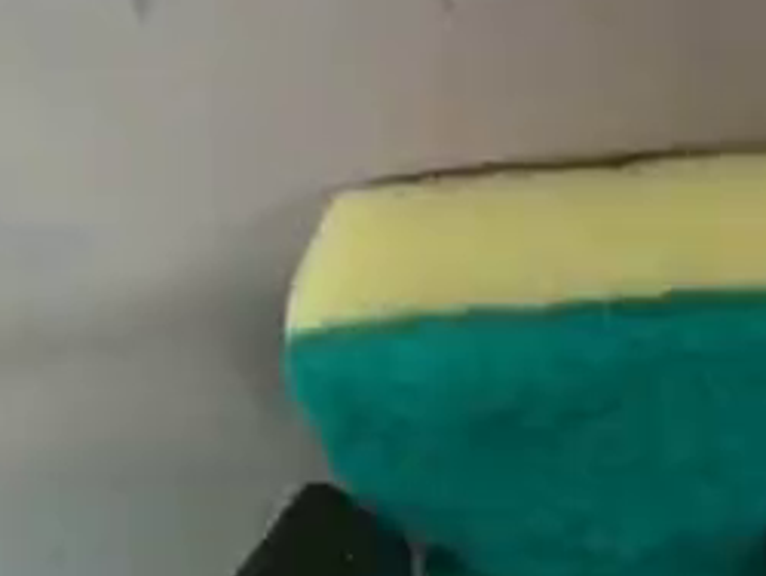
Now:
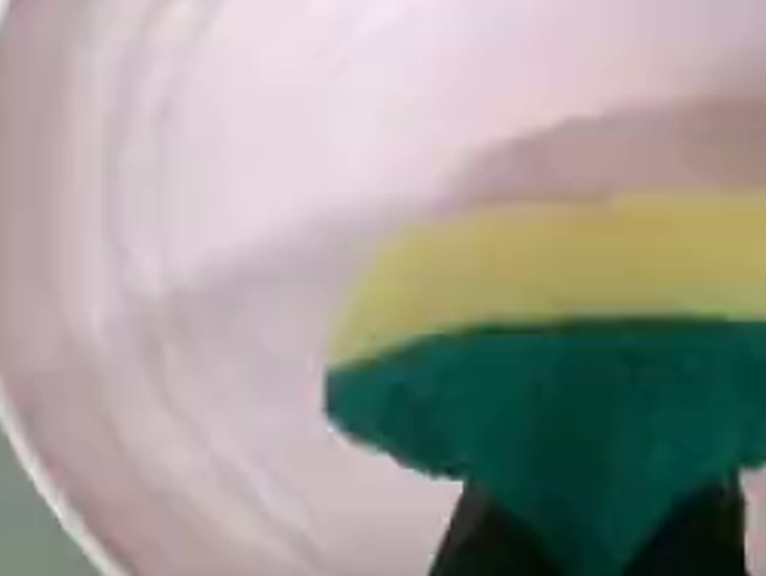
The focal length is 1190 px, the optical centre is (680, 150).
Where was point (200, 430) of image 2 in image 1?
out of view
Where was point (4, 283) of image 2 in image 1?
out of view
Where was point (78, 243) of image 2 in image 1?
out of view
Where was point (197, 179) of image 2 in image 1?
out of view
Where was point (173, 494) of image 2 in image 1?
out of view
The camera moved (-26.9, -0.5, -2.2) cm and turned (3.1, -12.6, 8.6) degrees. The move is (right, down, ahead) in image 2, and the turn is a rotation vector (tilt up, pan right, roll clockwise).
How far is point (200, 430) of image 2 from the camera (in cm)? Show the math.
Same point in image 1: out of view, so can't triangulate
Estimated depth ≈ 20.3 cm
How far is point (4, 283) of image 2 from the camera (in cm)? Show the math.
Same point in image 1: out of view, so can't triangulate
Estimated depth ≈ 18.5 cm
